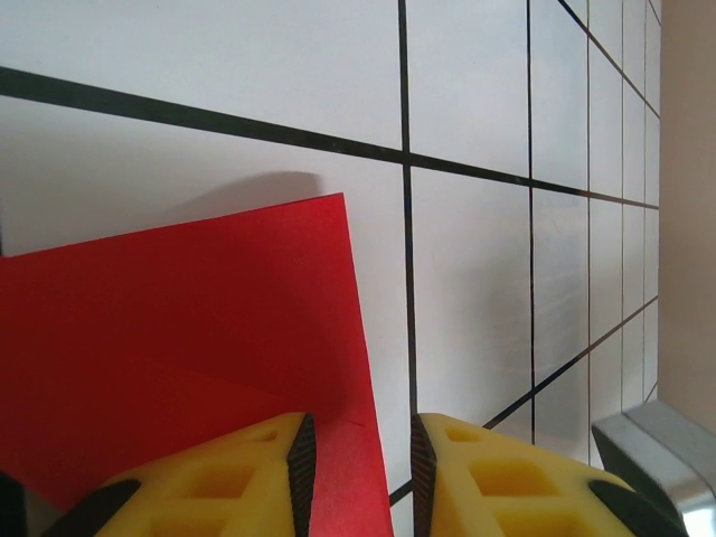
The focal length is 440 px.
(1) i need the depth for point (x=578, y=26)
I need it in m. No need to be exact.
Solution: About 0.26 m.
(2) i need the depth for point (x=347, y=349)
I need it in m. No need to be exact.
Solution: About 0.10 m.
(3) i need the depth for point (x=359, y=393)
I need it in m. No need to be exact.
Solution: About 0.11 m.
